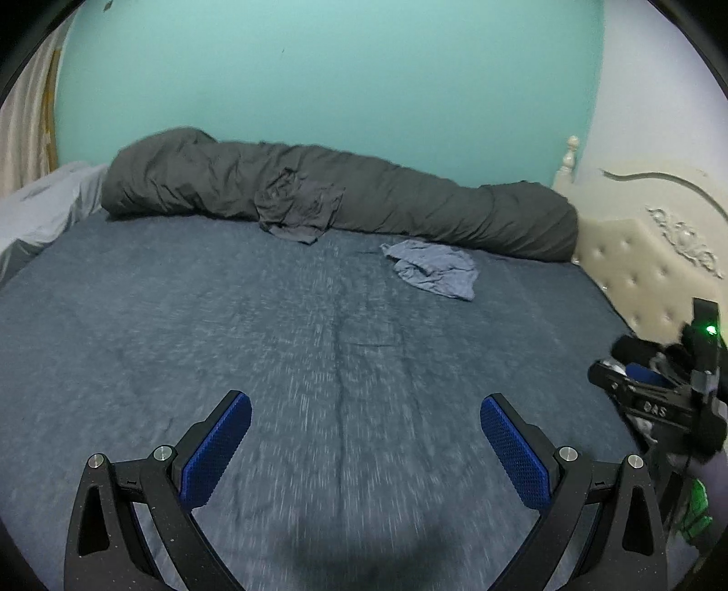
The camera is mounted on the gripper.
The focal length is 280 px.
1. what is distance of the surface at (465, 402) to the camera
Tell me briefly.
378 mm from the camera.
2. what is distance of the surface at (502, 532) to the camera
Tell me briefly.
227 mm from the camera.
3. what is distance of the surface at (325, 73) to the camera
Tell me briefly.
665 mm from the camera.
4. what is distance of the surface at (591, 323) to the camera
Tell me briefly.
619 mm from the camera.
